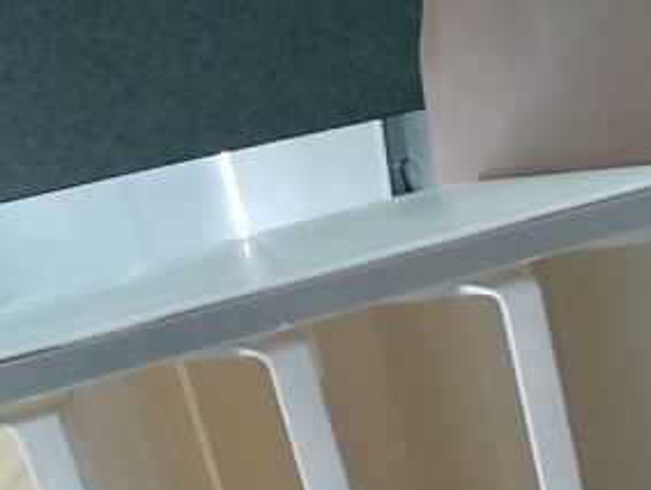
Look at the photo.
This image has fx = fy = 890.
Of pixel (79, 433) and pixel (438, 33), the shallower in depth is pixel (79, 433).
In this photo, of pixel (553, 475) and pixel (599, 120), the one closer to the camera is pixel (553, 475).
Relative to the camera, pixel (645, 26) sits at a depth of 33.0 cm.
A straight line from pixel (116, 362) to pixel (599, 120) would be 24.0 cm long.
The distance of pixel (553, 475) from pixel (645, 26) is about 17.6 cm.
